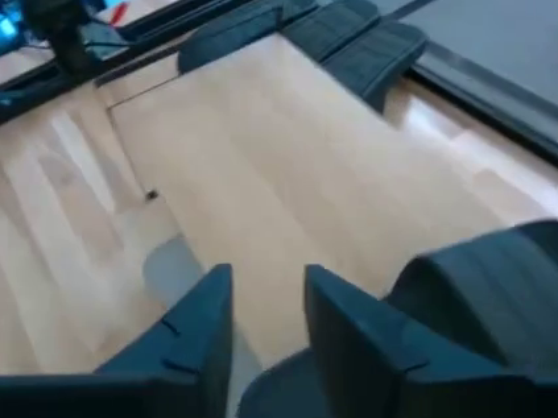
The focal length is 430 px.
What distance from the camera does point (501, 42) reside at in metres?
2.013

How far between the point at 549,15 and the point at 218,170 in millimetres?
2370

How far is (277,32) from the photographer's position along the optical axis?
0.610 meters

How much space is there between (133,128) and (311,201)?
18.1cm

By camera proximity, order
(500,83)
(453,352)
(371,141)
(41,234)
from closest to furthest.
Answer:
1. (453,352)
2. (371,141)
3. (41,234)
4. (500,83)

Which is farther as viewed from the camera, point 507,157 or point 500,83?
point 500,83

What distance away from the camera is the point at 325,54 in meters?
0.566

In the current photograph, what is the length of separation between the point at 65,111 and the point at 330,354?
2.181ft

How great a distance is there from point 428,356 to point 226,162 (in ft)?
0.963

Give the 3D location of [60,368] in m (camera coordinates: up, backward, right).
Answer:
(-0.158, -0.402, -0.217)

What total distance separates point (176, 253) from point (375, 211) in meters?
0.251

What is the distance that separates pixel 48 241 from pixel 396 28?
1.723 ft

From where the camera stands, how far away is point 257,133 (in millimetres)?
362

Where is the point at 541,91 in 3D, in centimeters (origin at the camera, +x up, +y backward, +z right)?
(47.4, -181.6, 105.2)

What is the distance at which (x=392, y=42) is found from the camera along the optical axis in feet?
1.855

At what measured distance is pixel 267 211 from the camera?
313 mm

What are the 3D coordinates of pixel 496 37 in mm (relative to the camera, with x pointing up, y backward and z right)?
(785, -2040, 989)

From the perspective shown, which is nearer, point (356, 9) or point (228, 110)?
point (228, 110)

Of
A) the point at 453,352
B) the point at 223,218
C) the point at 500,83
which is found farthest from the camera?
the point at 500,83

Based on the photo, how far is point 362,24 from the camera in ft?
1.915

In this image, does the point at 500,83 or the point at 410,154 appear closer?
the point at 410,154

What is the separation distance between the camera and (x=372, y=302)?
0.272ft

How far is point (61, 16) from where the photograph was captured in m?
0.577
